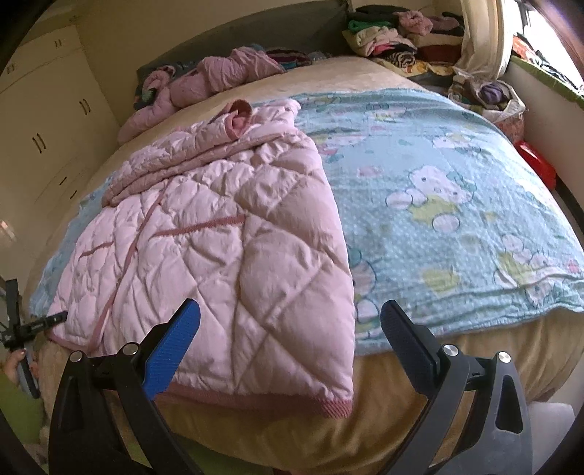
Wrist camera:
Identify the one closer to the camera: the surface at (183, 90) or the surface at (373, 390). Tell me briefly. The surface at (373, 390) is nearer the lens.
camera to the surface at (297, 325) distance pls
Tell me briefly. Its depth is about 14.1 centimeters.
Give me the range from the camera to the surface at (415, 266). Tell me briefly. About 17.7 centimeters from the camera.
In the actual world, the surface at (373, 390) is how far from the surface at (183, 90)? Tell me briefly. About 174.8 centimeters, straight-line.
